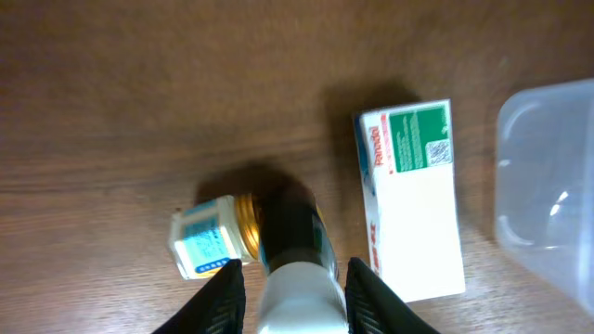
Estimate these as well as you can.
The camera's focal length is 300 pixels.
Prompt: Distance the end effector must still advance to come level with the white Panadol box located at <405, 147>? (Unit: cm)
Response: The axial distance from the jaws to the white Panadol box located at <405, 147> is 8.6cm.

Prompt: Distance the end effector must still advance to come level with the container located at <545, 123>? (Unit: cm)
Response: The axial distance from the jaws to the container located at <545, 123> is 12.5cm.

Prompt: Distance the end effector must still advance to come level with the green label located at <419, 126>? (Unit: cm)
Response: The axial distance from the jaws to the green label located at <419, 126> is 9.1cm.

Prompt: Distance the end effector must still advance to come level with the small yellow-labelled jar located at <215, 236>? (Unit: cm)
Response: The axial distance from the jaws to the small yellow-labelled jar located at <215, 236> is 5.6cm.

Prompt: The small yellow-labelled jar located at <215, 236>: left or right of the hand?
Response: In the photo, the small yellow-labelled jar located at <215, 236> is found to the left of the gripper.

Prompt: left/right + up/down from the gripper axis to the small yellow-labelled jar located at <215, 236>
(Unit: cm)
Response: The sideways and vertical offset from the gripper's axis to the small yellow-labelled jar located at <215, 236> is 4.3cm left and 3.0cm down.

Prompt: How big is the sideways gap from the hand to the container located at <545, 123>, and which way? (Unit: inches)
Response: In the left-right direction, the container located at <545, 123> is displaced from the claw by 6.6in right.

